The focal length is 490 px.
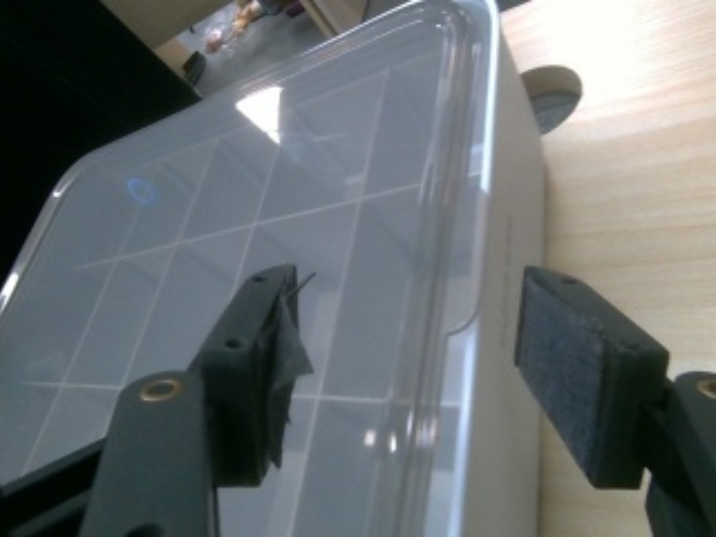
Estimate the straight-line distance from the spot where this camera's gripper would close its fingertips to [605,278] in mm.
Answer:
112

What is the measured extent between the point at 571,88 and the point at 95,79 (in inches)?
42.02

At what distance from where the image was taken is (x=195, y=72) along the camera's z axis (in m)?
1.718

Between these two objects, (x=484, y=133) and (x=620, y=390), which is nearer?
(x=620, y=390)

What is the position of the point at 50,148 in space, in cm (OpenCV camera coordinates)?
(-62.1, -24.2, 98.4)

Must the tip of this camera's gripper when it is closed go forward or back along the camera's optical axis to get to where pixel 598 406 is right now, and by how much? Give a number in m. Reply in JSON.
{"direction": "back", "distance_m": 0.037}

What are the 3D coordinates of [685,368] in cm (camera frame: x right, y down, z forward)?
(10.8, 3.3, 15.8)

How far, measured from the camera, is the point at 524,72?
254 mm

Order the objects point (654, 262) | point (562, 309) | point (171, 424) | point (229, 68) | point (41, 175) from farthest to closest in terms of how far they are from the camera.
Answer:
point (229, 68), point (41, 175), point (654, 262), point (562, 309), point (171, 424)

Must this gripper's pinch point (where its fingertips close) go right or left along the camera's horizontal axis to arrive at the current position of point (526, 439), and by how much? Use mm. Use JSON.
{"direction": "right", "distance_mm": 44}

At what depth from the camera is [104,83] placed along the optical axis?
3.405 feet

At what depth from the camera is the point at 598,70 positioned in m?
0.228

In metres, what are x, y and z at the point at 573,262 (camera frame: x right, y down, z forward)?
(0.087, -0.002, 0.195)

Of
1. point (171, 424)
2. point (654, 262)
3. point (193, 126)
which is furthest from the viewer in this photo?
point (193, 126)

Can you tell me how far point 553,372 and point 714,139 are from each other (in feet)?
0.505

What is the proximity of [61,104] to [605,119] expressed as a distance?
3.548 feet

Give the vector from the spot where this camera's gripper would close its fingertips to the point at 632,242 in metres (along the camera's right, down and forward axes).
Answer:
(0.095, -0.016, 0.073)

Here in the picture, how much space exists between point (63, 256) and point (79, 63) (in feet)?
2.830

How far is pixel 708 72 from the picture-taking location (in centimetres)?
19.6

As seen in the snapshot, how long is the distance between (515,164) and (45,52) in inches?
43.19

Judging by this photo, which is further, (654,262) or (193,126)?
(193,126)

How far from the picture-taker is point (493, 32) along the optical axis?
0.163 meters

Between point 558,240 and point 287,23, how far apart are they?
150.6 cm

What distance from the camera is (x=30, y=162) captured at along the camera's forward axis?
0.961 meters

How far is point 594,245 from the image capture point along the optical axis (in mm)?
193

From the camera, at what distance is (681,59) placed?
0.676 feet

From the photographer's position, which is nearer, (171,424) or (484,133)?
(171,424)
